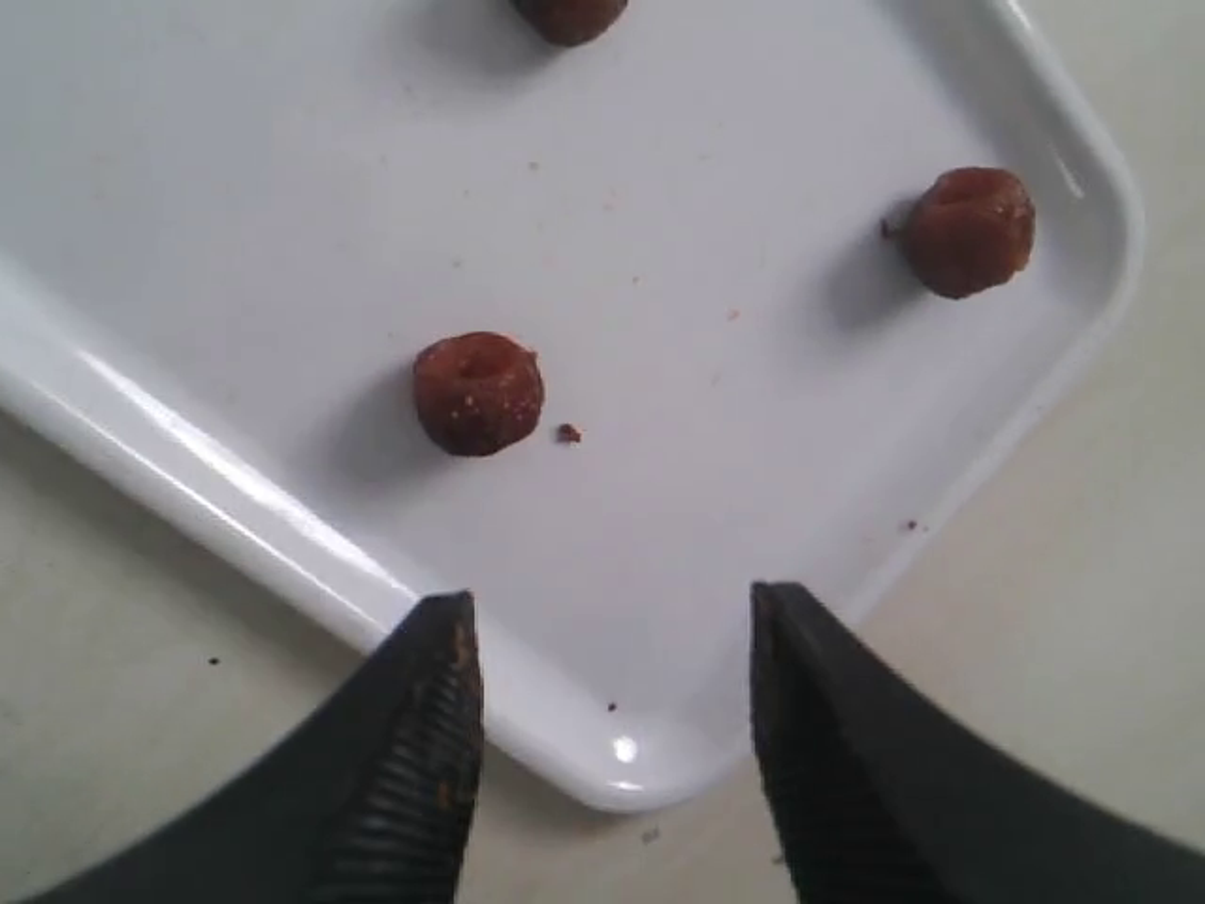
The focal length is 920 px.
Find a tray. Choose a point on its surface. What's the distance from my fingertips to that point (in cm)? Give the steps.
Where the fingertips would meet: pixel (611, 656), depth ≈ 12.0 cm
Tray: pixel (266, 196), depth ≈ 17.2 cm
Ahead = object depth - fingertip depth = 17.2 - 12.0 = 5.2 cm
Right of the fingertips ≈ -6.3 cm
Down from the fingertips ≈ -7.1 cm
Straight-line distance = sqrt(ahead^2 + right^2 + down^2) = sqrt(5.2^2 + (-6.3)^2 + (-7.1)^2) = 10.8 cm
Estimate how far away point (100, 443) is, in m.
0.168
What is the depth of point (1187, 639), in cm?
27.3
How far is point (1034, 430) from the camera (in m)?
0.239
